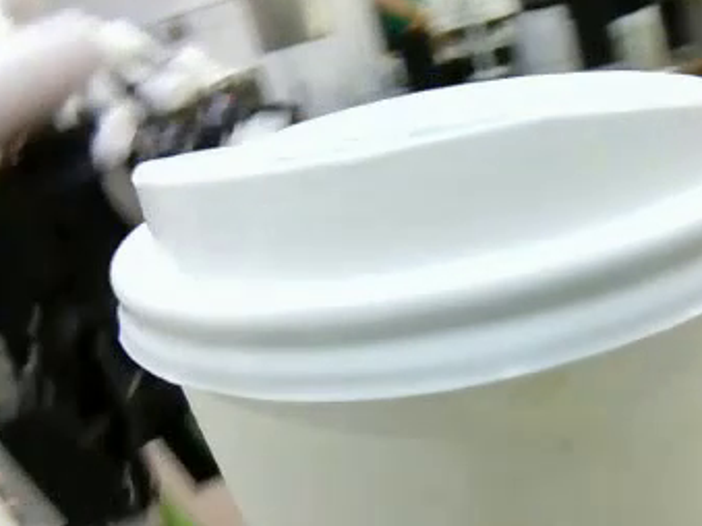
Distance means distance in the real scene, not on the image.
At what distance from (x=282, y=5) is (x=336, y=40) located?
0.54 metres

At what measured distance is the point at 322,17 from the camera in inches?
236.51

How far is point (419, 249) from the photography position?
65 mm

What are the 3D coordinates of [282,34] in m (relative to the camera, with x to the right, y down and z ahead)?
(-0.595, -1.864, 6.012)

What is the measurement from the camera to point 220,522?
0.74 m

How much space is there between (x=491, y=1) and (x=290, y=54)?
6.249 ft

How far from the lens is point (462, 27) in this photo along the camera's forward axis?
15.852ft

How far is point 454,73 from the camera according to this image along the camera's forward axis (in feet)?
15.90

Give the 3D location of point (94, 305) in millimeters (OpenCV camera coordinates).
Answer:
(-99, 15, 278)

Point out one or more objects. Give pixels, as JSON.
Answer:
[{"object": "cup", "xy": [475, 398]}]

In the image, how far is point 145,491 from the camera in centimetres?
27.3

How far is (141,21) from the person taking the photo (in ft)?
19.02

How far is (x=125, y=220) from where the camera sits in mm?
275
